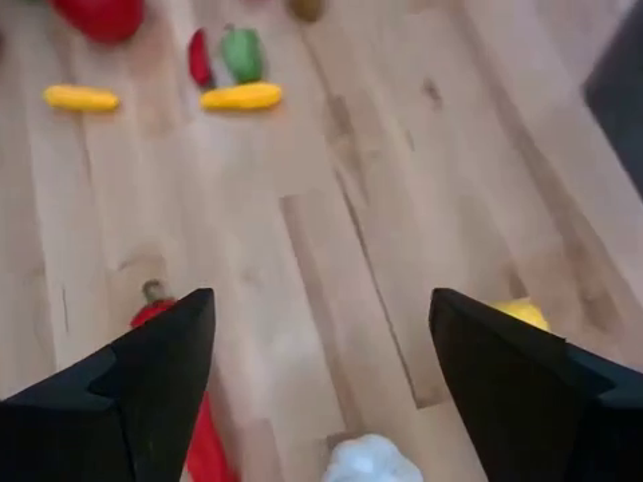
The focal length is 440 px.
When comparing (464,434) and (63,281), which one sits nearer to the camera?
(464,434)

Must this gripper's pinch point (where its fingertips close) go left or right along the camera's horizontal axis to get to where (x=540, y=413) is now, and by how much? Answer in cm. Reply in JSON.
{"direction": "right", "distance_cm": 3.1}

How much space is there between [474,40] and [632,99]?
112 millimetres

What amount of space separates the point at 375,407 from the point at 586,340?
5.12 inches

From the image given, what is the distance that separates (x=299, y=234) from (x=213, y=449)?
140 millimetres

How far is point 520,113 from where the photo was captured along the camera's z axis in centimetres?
30.6

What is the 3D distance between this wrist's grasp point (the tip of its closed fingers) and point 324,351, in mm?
174

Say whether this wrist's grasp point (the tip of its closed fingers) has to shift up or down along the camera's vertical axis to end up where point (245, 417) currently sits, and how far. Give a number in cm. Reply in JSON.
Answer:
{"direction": "down", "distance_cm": 9.1}

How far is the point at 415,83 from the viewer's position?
0.32 m

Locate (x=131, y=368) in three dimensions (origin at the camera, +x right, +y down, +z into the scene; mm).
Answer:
(-29, 20, 65)

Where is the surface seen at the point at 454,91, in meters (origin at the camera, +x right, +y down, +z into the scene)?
(0.094, -0.105, 0.314)

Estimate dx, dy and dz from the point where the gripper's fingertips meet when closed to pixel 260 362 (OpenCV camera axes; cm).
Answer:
(-4.2, 5.9, 16.7)

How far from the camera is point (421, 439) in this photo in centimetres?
25.9

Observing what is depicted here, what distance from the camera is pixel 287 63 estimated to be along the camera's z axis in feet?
1.08

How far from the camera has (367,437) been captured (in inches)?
9.56

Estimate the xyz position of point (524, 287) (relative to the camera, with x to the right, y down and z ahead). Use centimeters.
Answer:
(12.4, 2.8, 27.7)

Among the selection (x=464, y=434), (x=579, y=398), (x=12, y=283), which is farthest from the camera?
(x=12, y=283)

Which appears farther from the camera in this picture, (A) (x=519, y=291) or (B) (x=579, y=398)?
(A) (x=519, y=291)

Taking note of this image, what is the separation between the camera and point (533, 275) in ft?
0.91

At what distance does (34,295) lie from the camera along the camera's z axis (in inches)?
11.77

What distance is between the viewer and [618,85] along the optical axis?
268 millimetres

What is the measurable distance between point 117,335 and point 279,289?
11.5 centimetres

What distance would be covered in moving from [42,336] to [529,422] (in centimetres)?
31.8

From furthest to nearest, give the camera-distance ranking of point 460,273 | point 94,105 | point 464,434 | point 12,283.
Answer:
point 94,105, point 12,283, point 460,273, point 464,434

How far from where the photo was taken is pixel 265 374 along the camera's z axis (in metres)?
0.28

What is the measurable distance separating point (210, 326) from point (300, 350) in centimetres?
18.1

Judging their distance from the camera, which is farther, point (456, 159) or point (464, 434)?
point (456, 159)
